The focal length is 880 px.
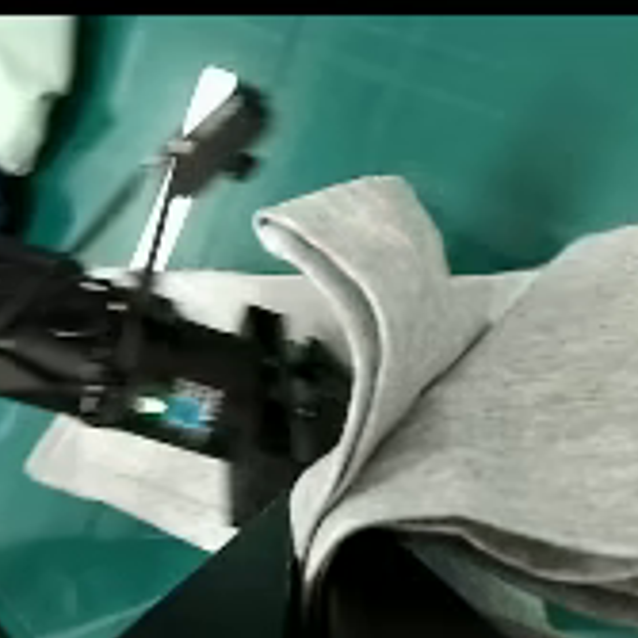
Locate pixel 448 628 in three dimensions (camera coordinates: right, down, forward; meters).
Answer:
(0.016, 0.038, 0.107)

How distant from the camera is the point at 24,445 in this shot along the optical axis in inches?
24.53

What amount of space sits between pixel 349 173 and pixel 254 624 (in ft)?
1.240

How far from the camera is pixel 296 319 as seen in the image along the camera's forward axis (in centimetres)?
45.6

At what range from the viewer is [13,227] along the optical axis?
656 millimetres

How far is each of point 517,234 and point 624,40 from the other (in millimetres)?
89

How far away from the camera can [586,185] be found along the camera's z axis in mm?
391

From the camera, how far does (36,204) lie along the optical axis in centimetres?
64.7

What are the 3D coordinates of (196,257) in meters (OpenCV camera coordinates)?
(-0.074, -0.037, 0.533)

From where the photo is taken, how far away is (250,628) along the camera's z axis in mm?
107

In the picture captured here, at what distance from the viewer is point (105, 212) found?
59.6cm

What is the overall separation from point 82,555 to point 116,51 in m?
0.340

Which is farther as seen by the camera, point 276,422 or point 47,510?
point 47,510

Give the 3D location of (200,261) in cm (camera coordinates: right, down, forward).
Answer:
(-7.2, -3.5, 53.0)

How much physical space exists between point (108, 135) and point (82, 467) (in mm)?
226

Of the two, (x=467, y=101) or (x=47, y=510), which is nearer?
(x=467, y=101)

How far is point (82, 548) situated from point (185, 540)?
10.1 centimetres

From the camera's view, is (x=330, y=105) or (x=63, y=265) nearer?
(x=63, y=265)

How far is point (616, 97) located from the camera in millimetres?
386

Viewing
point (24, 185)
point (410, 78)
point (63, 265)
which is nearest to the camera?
point (63, 265)

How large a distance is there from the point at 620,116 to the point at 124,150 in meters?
0.327

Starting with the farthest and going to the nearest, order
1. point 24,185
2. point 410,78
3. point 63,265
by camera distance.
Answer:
point 24,185
point 410,78
point 63,265

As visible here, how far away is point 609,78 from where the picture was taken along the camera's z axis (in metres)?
0.388
